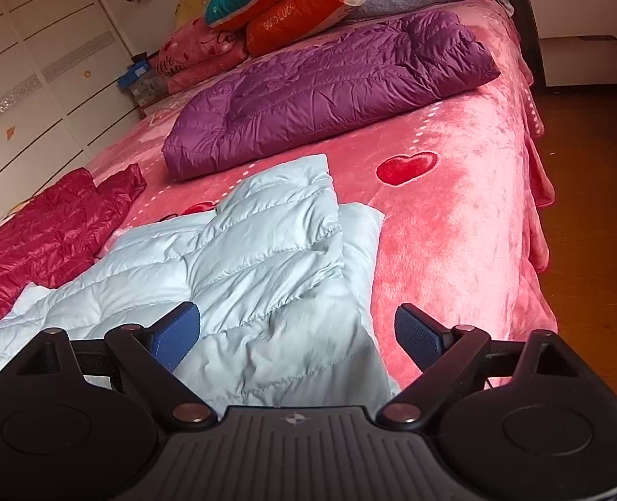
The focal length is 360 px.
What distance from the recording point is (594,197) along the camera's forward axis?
0.69 meters

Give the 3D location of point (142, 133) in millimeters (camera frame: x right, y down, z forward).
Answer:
(-667, -462, 1270)

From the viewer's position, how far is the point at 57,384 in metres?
0.06

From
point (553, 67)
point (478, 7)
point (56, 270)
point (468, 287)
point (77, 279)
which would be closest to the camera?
point (468, 287)

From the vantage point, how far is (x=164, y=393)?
0.06m

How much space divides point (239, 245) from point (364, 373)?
125 mm

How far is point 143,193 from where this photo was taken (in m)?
0.58

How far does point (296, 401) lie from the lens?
6.44 inches

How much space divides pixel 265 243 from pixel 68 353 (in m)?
0.17

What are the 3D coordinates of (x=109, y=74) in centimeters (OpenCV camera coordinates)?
(-154.4, -133.5, 221.2)

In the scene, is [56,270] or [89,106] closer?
[56,270]

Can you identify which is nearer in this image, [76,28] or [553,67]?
[553,67]

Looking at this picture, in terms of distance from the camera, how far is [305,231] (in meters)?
0.23

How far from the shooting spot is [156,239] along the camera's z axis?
11.61 inches

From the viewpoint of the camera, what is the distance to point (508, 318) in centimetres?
26.0

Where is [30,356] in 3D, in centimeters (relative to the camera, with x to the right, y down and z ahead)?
(-6.8, 2.8, 6.6)

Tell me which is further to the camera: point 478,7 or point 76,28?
point 76,28

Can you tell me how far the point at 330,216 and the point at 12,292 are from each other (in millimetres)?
448

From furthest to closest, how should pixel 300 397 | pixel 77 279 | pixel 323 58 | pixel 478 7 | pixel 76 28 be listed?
pixel 76 28
pixel 478 7
pixel 323 58
pixel 77 279
pixel 300 397

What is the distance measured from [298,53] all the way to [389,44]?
0.571 feet

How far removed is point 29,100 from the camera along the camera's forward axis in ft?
5.68

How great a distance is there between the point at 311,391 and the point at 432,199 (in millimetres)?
189

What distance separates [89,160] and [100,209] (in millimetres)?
2176
